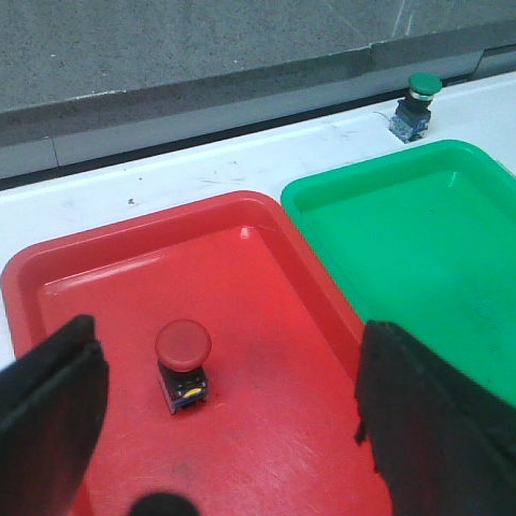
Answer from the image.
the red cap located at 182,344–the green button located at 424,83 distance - 437 mm
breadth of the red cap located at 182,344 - 37 mm
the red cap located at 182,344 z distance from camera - 358 mm
